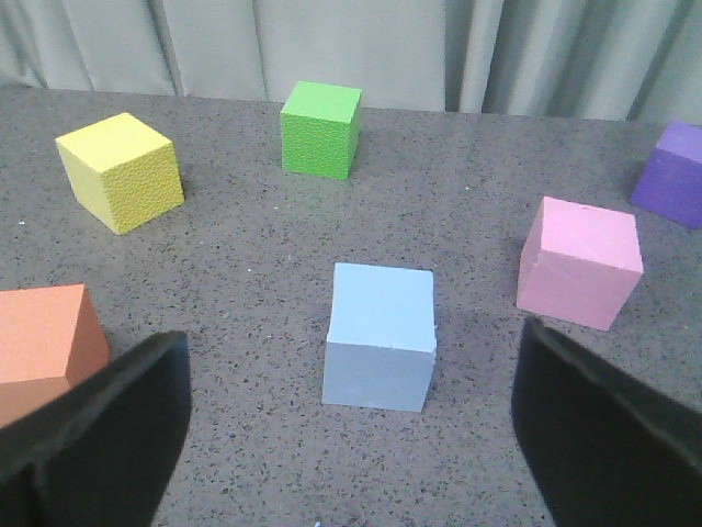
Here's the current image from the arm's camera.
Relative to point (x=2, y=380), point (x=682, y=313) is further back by 14 cm.
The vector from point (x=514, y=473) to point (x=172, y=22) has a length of 49 cm.
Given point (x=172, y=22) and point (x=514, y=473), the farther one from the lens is point (x=172, y=22).
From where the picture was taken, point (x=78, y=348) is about 28 cm away.
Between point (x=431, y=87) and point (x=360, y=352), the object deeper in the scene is point (x=431, y=87).
